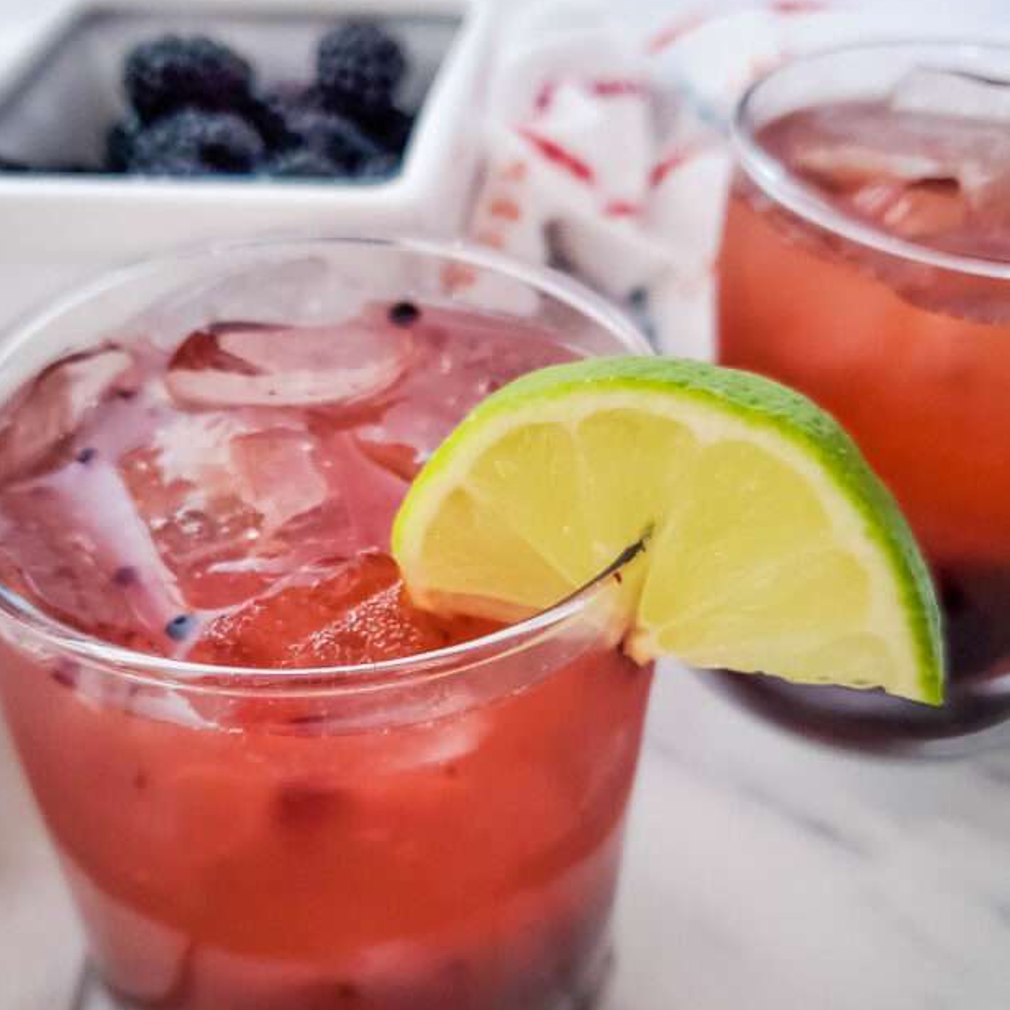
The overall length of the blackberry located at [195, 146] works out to 0.02 metres.
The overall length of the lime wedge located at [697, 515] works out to 0.06 metres.
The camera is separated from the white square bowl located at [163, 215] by 0.37 metres.
